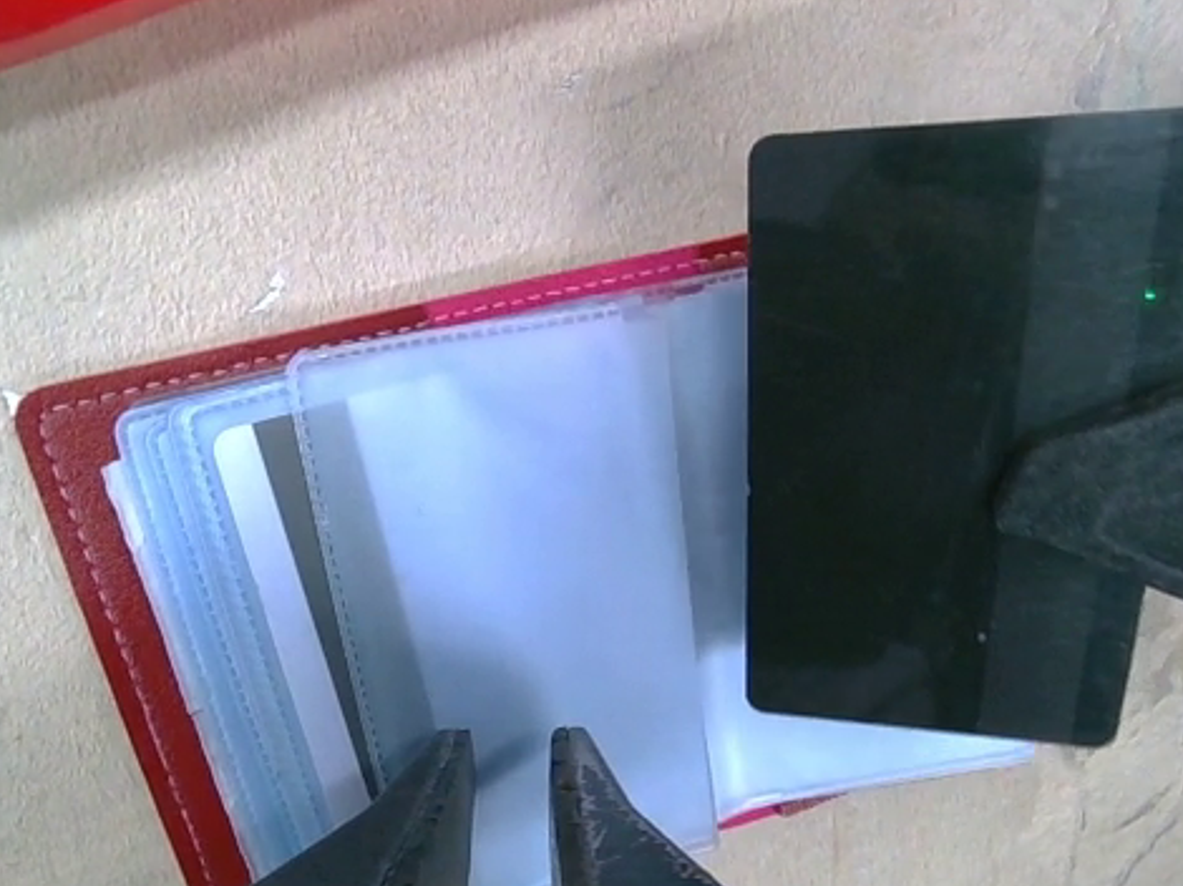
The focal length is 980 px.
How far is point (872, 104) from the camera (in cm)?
16.4
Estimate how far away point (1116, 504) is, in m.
0.12
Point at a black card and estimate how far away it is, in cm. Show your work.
Location: (967, 285)
Endpoints: (982, 732), (990, 123)
Size in the image = √((990 - 982)² + (732 - 123)²) = 609 px
Physical size ≈ 8.3 cm
Depth = focal length × physical size / size in the image = 980 × 8.3 / 609 = 13.4 cm
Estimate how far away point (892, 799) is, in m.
0.20
